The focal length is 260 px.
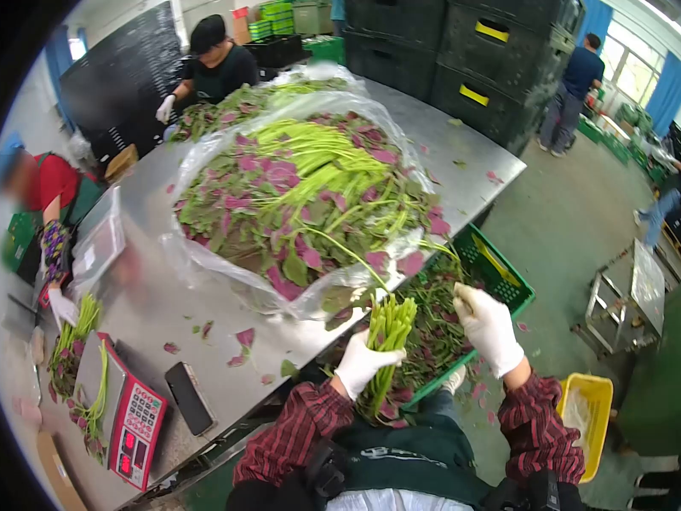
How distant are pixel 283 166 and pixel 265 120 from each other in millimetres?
225

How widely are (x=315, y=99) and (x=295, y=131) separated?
4.83 inches

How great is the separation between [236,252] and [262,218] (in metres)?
0.088

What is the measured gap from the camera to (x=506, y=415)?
26.2 centimetres

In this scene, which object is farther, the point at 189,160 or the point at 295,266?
the point at 189,160

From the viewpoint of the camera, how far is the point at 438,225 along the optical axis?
60.5 centimetres

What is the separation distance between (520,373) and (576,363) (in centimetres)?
156.8

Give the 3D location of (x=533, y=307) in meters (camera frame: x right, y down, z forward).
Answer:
(1.224, 0.325, 1.318)

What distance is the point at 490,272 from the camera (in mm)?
936

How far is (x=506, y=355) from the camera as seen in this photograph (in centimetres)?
27.2

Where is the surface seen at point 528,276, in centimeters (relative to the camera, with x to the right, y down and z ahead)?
(127.1, 13.1, 143.9)

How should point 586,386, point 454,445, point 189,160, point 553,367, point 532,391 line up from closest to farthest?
point 532,391 < point 454,445 < point 189,160 < point 586,386 < point 553,367

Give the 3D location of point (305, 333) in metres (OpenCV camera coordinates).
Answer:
(-0.073, 0.156, 0.511)

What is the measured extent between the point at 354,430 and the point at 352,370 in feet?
0.663

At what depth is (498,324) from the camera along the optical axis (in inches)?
11.24

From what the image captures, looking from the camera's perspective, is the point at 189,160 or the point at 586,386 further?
the point at 586,386

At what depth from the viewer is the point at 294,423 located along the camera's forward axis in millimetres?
326

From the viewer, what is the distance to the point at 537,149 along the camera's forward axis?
2.106 meters

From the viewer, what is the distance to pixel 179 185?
0.568 metres

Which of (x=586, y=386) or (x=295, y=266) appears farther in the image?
(x=586, y=386)

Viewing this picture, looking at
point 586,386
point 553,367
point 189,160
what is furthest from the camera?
point 553,367

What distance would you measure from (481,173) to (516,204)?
1439 millimetres

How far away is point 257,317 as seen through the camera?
0.540 metres
